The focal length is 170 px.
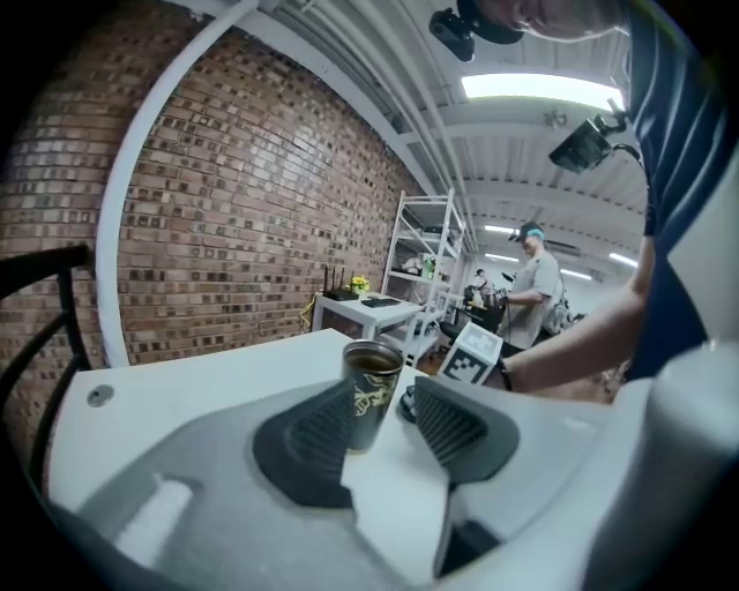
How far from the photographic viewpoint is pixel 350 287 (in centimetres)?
148.7

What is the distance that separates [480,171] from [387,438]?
3443 mm

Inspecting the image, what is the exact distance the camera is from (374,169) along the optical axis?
1501mm

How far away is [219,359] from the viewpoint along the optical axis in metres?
0.336

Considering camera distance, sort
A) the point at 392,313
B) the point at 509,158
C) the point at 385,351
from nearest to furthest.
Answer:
the point at 385,351, the point at 392,313, the point at 509,158

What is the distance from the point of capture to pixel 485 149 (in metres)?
1.707

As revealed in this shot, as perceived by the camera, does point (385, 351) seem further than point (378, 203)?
No

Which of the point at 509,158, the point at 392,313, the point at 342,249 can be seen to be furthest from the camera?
the point at 509,158

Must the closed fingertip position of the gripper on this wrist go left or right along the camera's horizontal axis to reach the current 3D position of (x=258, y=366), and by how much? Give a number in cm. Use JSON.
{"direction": "left", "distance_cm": 29.8}

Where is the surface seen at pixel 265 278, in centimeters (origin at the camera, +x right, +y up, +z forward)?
(-69.7, 10.1, 100.5)

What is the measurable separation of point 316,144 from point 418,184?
1729 millimetres

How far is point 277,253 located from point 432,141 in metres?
1.995

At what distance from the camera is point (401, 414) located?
34.2cm

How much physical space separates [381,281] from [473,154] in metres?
2.307

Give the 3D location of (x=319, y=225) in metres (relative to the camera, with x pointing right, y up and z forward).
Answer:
(-0.413, 0.523, 1.233)

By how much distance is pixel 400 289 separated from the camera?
252.8 cm

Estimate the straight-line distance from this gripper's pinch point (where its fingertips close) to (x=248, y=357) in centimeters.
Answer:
45.6

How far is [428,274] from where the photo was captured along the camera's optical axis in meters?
1.894

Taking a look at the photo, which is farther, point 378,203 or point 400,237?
point 400,237

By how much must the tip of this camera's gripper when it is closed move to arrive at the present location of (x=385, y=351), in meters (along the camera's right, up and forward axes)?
(0.009, -0.032, 0.142)

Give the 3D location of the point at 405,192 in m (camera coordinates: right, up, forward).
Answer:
(0.412, 1.315, 2.020)

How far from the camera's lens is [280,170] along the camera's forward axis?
0.869 m

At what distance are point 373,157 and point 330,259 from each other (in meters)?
1.104

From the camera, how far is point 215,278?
2.483 ft

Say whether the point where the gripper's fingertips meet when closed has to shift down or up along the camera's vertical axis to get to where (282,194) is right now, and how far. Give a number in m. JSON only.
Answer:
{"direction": "up", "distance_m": 0.690}

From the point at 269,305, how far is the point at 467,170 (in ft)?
10.917

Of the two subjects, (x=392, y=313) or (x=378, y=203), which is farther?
(x=378, y=203)
